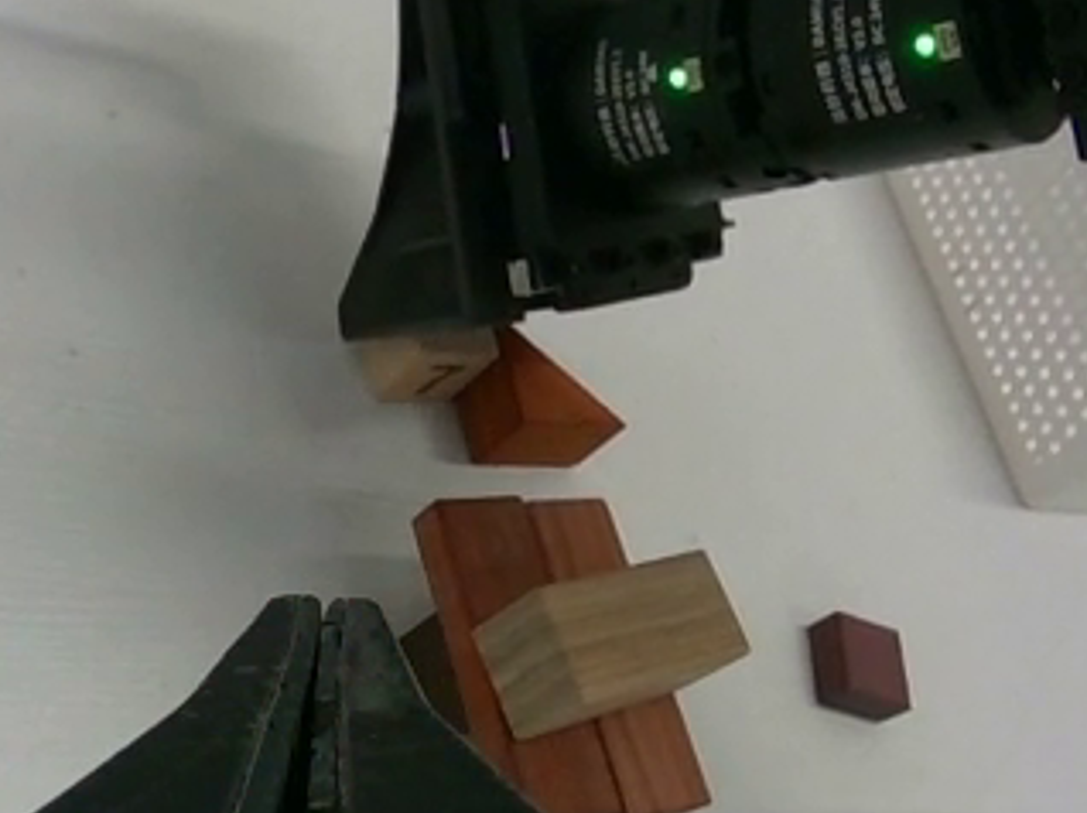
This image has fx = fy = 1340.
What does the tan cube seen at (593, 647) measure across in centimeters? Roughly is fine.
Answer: 3 cm
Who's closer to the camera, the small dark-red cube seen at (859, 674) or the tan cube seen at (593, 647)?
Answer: the tan cube
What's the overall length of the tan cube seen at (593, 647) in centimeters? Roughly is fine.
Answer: 6 cm
